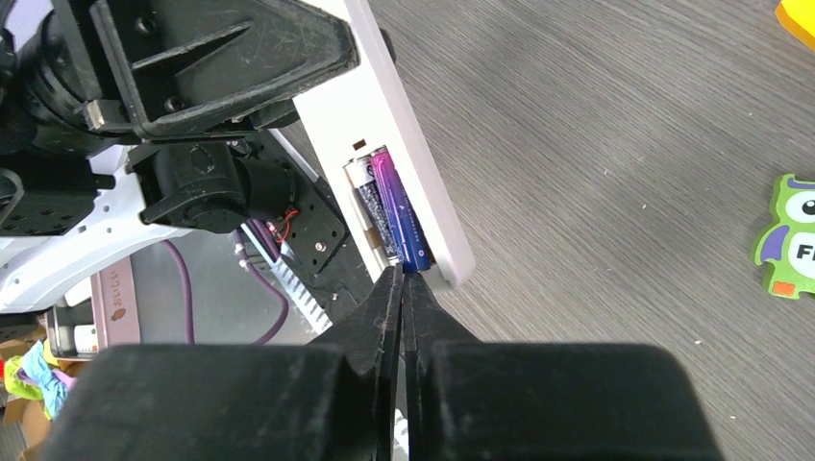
Question: How far ahead of the fingertips is the small figurine located at (785, 245), measured along the gripper's pointing direction? Give it in centimeters. Return JSON.
Answer: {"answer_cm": 6.0}

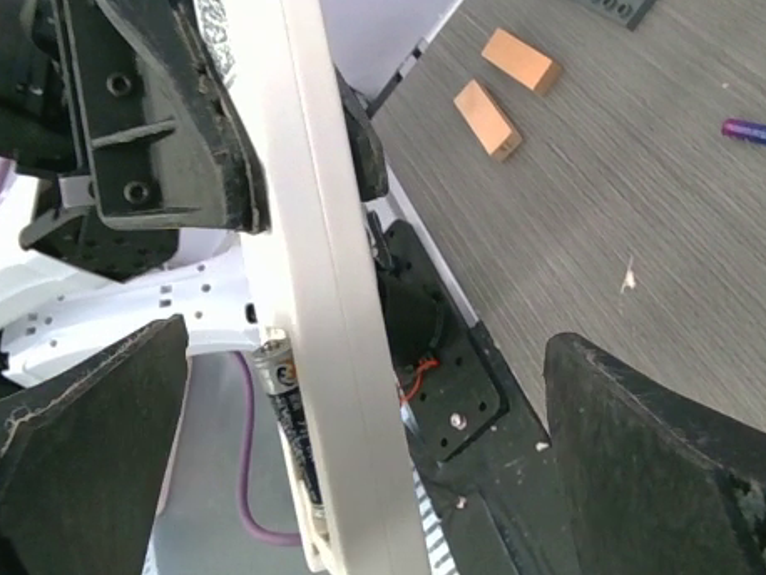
Question: How far ahead of the fingertips is the blue battery located at (745, 131), measured along the gripper's pointing direction? Give it in centimeters. Return JSON.
Answer: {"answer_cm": 22.7}

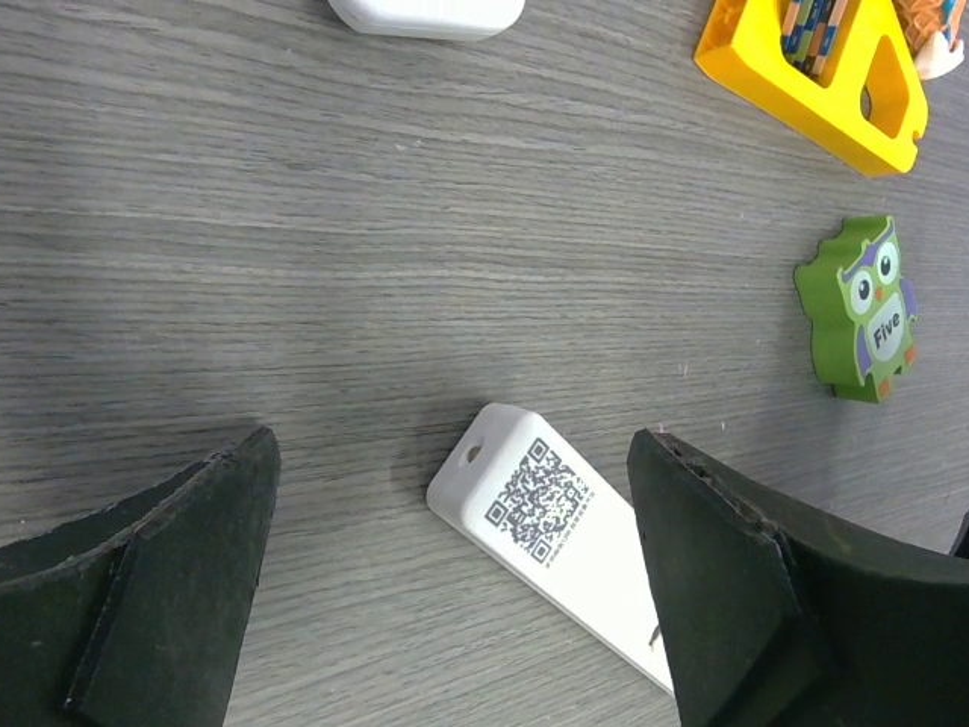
Question: How far ahead of the fingertips is the green owl block located at (853, 288), measured along the gripper's pointing direction? Give it in centimeters. Return JSON.
Answer: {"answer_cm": 10.4}

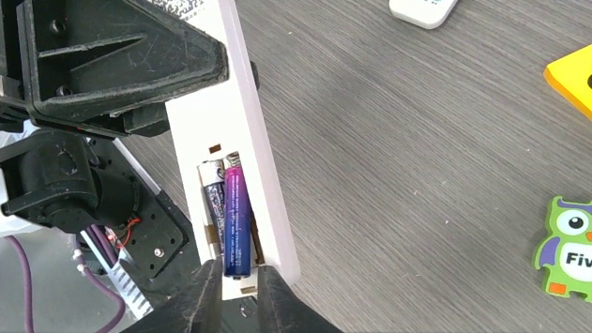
Question: How far ahead of the fingertips is the purple-blue battery located at (236, 197), measured along the gripper's pointing direction? Give it in centimeters. Return JSON.
Answer: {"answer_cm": 2.5}

